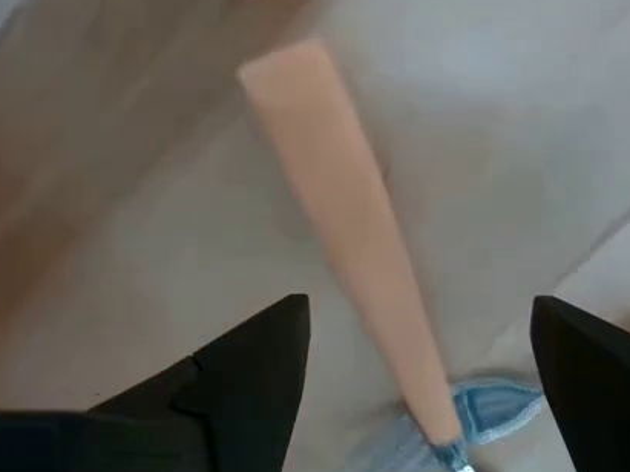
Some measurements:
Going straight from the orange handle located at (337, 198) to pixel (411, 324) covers 0.042 meters.
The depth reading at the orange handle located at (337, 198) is 0.117 meters.
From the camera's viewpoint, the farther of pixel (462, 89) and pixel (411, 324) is pixel (411, 324).
